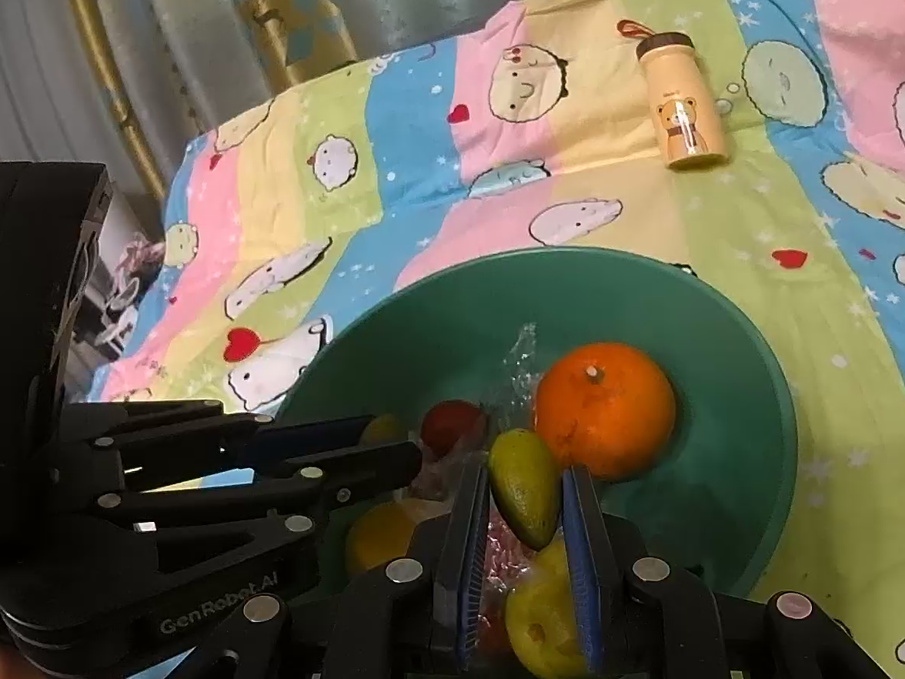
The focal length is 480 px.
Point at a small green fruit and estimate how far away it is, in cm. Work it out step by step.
Location: (525, 496)
Edge pixels: (497, 506), (560, 466)
Apparent size = sqrt((560 - 497)^2 + (506 - 466)^2) = 75 px
Real size ≈ 1.9 cm
Distance = focal length * real size / apparent size = 480 * 1.9 / 75 = 12.2 cm
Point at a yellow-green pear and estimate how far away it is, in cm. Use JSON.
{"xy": [539, 615], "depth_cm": 13.5}
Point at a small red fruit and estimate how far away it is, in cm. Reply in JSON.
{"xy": [449, 419], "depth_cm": 24.0}
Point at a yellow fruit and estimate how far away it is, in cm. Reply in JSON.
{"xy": [377, 536], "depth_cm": 17.1}
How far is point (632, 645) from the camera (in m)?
0.07
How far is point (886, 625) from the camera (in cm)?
12.6
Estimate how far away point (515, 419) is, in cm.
23.7
